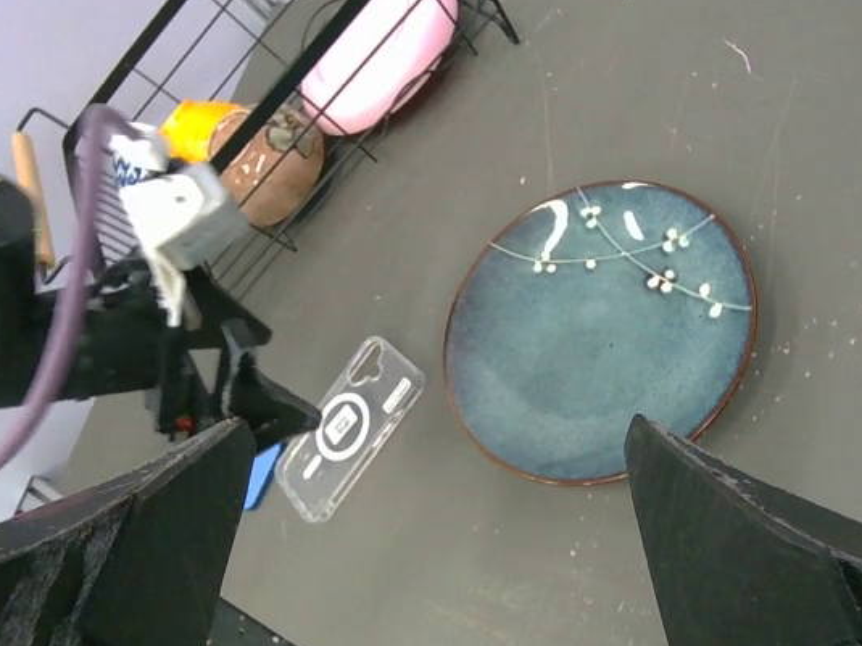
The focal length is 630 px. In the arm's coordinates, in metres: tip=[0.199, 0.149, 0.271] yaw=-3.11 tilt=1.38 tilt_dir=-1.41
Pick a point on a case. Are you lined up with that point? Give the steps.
Case: pixel (377, 389)
Spot straight below the gripper: (697, 567)
Offset right in the picture ≈ -0.229 m
Offset up in the picture ≈ 0.158 m
Picture right, in the arm's axes = (cos(yaw), sin(yaw)) = (cos(-3.11), sin(-3.11)) = (-1.000, -0.032)
Picture up, in the arm's axes = (-sin(yaw), cos(yaw)) = (0.032, -1.000)
Move = offset right × picture right + offset up × picture up = -0.229 × (-1.000, -0.032) + 0.158 × (0.032, -1.000) = (0.234, -0.151) m
Goal = tip + move = (0.199, 0.149) + (0.234, -0.151) = (0.433, -0.002) m
Length of the move = √(0.234² + (-0.151)²) = 0.278 m
Lined up (within 0.02 m)? 0.278 ≥ 0.02, so no
